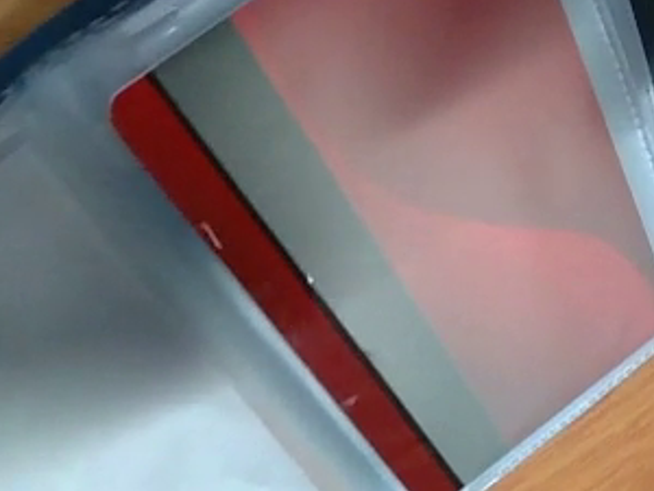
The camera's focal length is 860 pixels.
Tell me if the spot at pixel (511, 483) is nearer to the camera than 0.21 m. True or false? true
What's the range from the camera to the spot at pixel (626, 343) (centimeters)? About 13.8 cm from the camera.
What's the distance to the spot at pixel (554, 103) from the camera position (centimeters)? Depth: 11.3 cm.
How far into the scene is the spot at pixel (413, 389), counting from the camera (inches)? The camera is 4.9 in from the spot at pixel (413, 389).
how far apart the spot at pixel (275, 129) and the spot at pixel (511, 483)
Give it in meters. I get 0.095 m.
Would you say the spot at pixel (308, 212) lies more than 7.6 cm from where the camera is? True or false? true
